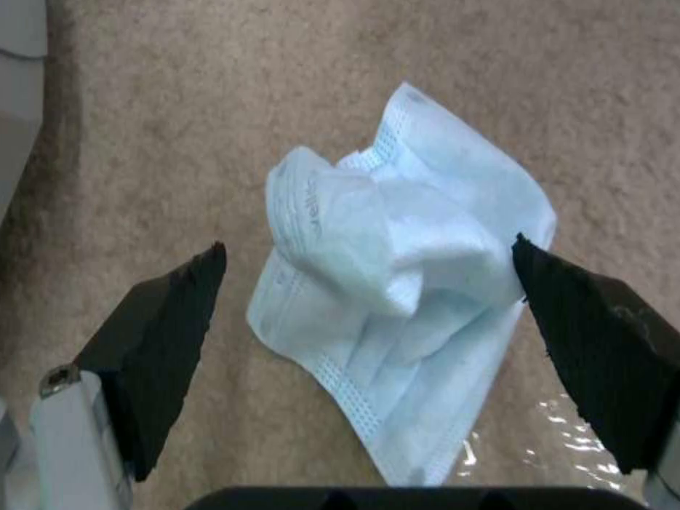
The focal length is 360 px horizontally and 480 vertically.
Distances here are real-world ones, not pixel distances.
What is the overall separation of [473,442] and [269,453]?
76 millimetres

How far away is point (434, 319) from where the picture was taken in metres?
0.127

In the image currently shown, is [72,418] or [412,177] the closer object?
[72,418]

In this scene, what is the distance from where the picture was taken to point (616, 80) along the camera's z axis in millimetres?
167

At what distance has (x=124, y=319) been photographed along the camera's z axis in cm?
8.1

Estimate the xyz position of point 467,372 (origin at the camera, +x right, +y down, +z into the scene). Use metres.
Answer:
(0.045, 0.031, 0.124)

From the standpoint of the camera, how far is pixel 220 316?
0.152 metres

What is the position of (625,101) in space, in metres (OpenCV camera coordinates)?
(0.133, -0.054, 0.163)

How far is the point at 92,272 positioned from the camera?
6.50 inches

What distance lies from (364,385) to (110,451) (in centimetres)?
8.1

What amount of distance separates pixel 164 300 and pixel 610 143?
18.5 cm

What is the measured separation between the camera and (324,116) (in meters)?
0.178

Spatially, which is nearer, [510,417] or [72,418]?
[72,418]

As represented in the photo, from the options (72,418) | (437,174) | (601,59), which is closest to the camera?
(72,418)

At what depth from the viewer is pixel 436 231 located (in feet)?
0.379

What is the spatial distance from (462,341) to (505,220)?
0.039 m

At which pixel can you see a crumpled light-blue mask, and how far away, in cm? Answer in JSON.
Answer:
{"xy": [401, 285], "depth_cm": 11.3}

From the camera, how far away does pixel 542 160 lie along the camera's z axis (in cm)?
15.8
